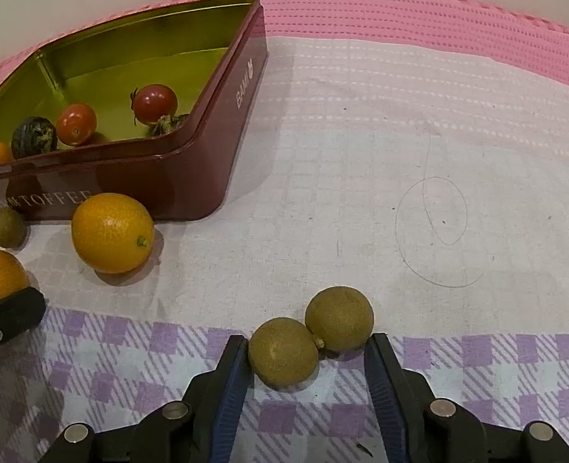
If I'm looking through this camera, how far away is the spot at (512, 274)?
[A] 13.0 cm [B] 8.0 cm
[A]
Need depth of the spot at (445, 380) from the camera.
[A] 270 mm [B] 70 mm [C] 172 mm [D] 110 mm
[D]
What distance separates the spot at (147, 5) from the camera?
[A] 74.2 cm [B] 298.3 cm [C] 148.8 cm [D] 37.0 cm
[D]
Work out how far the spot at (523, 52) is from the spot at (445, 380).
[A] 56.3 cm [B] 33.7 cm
[B]
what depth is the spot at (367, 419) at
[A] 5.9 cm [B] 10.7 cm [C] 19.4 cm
[B]
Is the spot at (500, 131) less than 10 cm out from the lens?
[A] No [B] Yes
[A]
